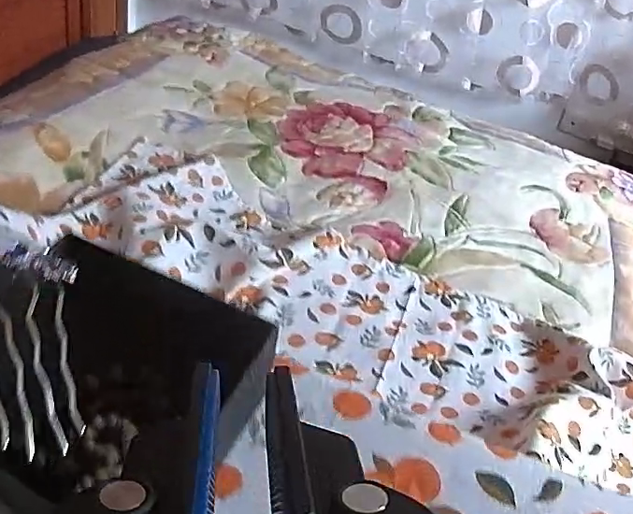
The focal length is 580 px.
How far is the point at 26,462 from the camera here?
7.94 inches

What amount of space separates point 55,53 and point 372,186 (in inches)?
31.34

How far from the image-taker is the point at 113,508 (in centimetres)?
7.0

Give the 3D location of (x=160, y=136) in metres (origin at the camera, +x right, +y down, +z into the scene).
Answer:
(-0.274, -0.214, 0.980)

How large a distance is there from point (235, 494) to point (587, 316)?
2.355 ft

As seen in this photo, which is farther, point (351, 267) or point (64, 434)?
point (351, 267)

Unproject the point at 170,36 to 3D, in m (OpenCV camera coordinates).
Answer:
(-0.342, -0.531, 1.284)

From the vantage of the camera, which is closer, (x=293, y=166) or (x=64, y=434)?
(x=64, y=434)

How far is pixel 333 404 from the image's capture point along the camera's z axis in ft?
0.979

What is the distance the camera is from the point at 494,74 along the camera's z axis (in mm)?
1884

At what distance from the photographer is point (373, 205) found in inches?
37.05

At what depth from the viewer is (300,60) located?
1350 mm

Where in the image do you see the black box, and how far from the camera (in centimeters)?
[152, 323], 28.3 centimeters

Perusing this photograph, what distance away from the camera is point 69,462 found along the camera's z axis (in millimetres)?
211

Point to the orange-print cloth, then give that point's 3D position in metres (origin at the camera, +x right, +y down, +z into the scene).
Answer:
(480, 510), at (0.085, 0.126, 0.261)

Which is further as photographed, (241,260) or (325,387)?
(241,260)

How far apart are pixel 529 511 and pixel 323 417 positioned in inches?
4.79

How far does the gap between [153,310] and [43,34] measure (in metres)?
1.117

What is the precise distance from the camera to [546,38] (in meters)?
1.745

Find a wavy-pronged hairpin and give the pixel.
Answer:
[26,379]
